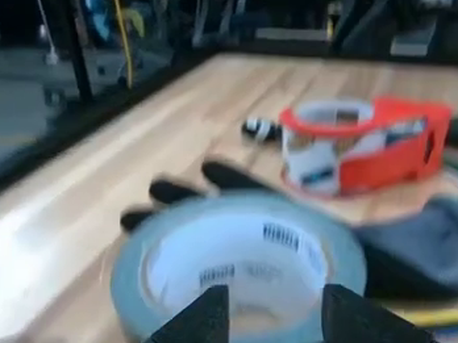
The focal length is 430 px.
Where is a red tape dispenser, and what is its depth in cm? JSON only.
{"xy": [363, 146], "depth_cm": 32.0}
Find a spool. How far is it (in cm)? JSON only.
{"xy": [244, 241], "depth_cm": 22.0}
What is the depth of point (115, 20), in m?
3.25
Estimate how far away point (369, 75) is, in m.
0.60
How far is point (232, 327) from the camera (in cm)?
24.2
